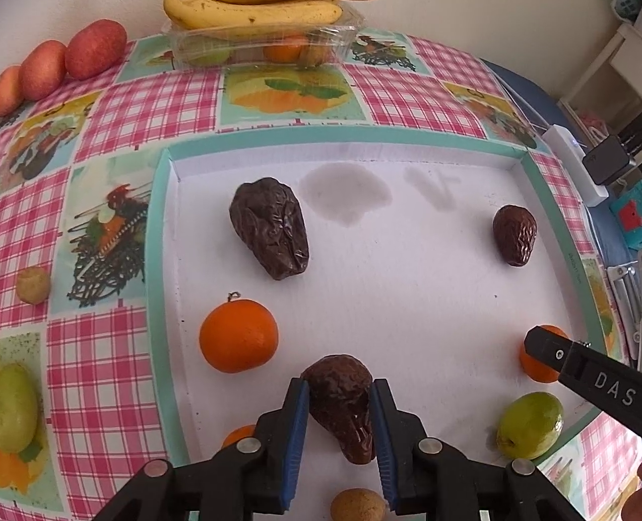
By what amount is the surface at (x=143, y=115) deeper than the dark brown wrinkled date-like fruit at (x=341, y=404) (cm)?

8.6

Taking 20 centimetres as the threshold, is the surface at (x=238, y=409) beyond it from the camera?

nope

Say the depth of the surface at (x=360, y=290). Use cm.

17.2

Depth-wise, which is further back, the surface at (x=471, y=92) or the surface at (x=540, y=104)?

surface at (x=540, y=104)

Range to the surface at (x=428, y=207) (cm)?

20.7

